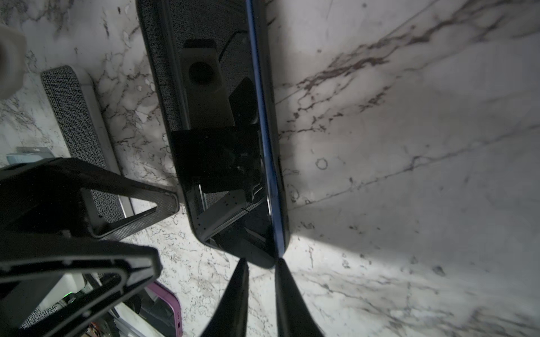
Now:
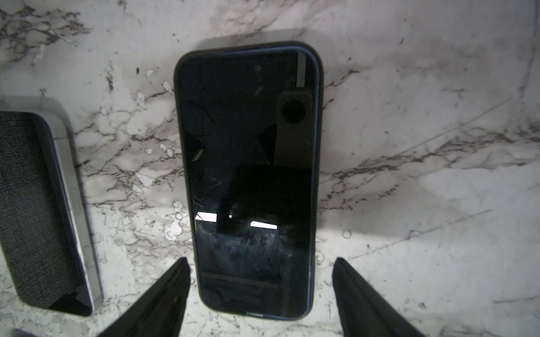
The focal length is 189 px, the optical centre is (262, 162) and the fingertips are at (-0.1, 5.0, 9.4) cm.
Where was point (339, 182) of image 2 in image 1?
[306, 95]
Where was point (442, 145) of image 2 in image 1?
[465, 3]
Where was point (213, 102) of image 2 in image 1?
[173, 25]
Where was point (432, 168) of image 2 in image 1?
[447, 49]
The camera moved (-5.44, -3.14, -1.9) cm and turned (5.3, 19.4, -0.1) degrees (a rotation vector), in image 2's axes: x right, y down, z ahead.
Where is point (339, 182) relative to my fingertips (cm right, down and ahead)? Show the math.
In image 1: (306, 95)
Lens distortion: small
Without the rotation = (306, 95) rotated by (-5.3, -19.4, 0.1) degrees = (241, 115)
Shift in x = 241 − 339 = -98 px
Pixels from centre = 241 − 262 = -21 px
Depth = (focal length × move right − pixels from centre × move ahead) / shift = (189 × (-5.44) − (-21) × (-1.9)) / (-98) = (-1028.16 − 39.9) / (-98) = -1068.06 / (-98) = 10.9 cm
Right of the camera = (x − centre x) × depth / focal length = (339 − 262) × 10.9 / 189 = 4.4 cm
Down from the camera = (y − centre y) × depth / focal length = (182 − 162) × 10.9 / 189 = 1.2 cm
Offset = (right, down, depth) − fingertips = (4.4, 1.2, 10.9) − (-0.1, 5.0, 9.4) = (4.5, -3.8, 1.5) cm
Between the fingers? no
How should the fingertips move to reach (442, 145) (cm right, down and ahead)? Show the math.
In image 1: (465, 3)
Lens distortion: small
Without the rotation = (465, 3) rotated by (-5.3, -19.4, 0.1) degrees = (354, 62)
Shift in x = 354 − 442 = -88 px
Pixels from centre = 354 − 262 = 92 px
Depth = (focal length × move right − pixels from centre × move ahead) / shift = (189 × (-5.44) − 92 × (-1.9)) / (-88) = (-1028.16 − (-174.8)) / (-88) = -853.36 / (-88) = 9.7 cm
Right of the camera = (x − centre x) × depth / focal length = (442 − 262) × 9.7 / 189 = 9.2 cm
Down from the camera = (y − centre y) × depth / focal length = (145 − 162) × 9.7 / 189 = -0.9 cm
Offset = (right, down, depth) − fingertips = (9.2, -0.9, 9.7) − (-0.1, 5.0, 9.4) = (9.3, -5.9, 0.3) cm
Between the fingers? no
